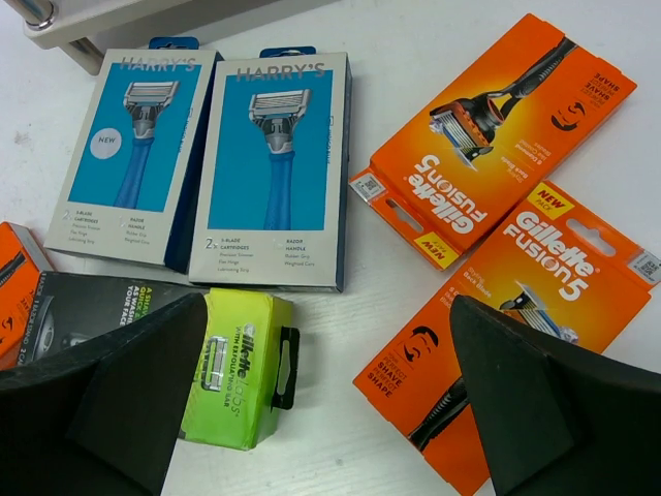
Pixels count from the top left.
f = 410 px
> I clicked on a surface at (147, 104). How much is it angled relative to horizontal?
1°.
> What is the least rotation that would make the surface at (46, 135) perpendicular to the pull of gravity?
0°.
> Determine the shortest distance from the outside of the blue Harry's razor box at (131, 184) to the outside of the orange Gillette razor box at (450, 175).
5 inches.
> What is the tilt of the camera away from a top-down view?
16°.
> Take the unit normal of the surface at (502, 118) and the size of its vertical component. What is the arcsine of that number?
90°.
